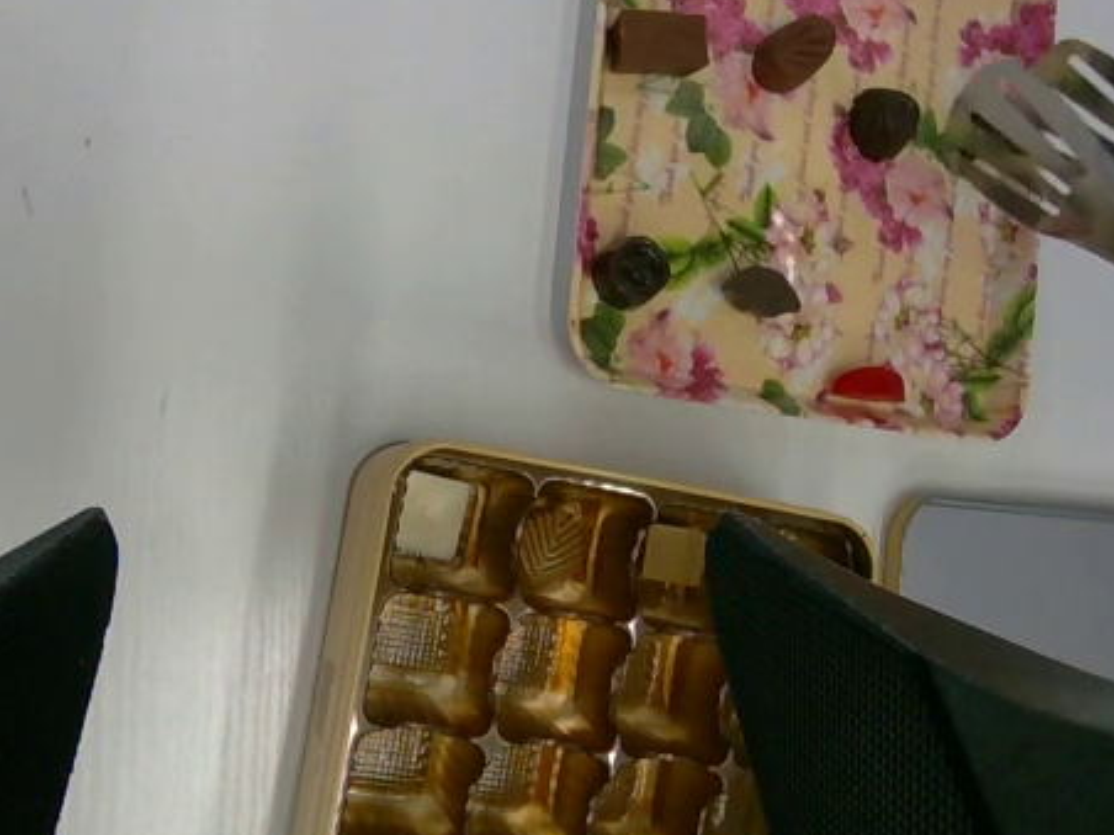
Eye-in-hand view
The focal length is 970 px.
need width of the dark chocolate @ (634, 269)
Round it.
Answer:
3 cm.
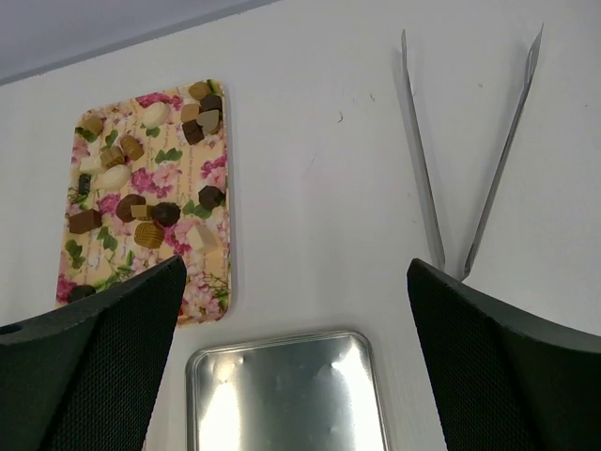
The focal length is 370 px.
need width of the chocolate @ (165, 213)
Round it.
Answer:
3 cm.
